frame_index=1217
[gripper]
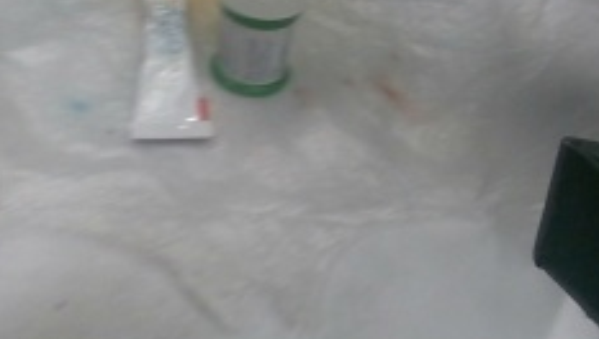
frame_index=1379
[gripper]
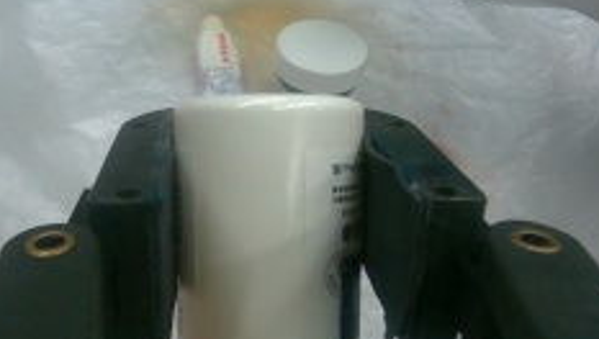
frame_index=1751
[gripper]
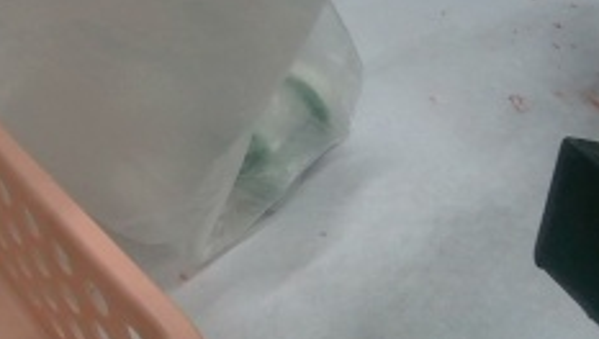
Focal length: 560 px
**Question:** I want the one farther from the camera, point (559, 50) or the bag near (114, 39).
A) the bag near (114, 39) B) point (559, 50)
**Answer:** B

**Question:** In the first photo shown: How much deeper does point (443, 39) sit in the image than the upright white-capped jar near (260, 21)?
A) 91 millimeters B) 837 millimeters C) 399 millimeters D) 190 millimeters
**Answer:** A

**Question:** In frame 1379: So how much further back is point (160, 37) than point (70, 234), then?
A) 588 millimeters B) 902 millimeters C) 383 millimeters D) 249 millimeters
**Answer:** D

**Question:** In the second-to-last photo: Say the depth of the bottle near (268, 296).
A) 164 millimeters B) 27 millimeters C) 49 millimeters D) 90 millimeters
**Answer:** D

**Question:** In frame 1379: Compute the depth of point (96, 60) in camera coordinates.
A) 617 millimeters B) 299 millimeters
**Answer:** B

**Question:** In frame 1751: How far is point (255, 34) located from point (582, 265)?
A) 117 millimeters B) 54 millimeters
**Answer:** A

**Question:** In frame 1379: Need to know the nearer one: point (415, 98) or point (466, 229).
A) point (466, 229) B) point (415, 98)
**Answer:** A

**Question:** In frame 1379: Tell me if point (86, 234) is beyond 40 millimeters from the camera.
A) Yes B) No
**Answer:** A

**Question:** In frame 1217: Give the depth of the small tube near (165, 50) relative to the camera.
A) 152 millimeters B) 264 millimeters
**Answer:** B

